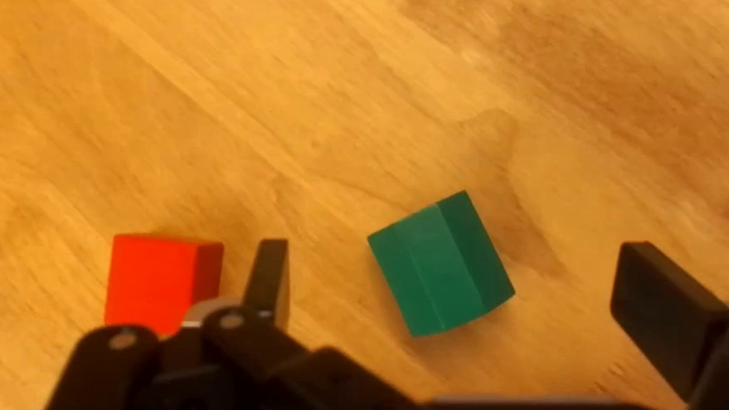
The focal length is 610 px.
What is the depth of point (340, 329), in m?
0.234
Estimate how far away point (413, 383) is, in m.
0.229
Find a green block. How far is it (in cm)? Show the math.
Location: (441, 265)
Endpoints: (416, 213), (467, 322)
Span in pixels = sqrt((467 - 416)^2 + (322 - 213)^2) = 120 px
Physical span ≈ 3.8 cm
Distance = focal length * physical span / span in pixels = 610 * 3.8 / 120 = 19.3 cm
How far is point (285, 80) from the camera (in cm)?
24.3
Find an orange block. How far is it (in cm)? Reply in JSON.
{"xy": [150, 282], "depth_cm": 21.7}
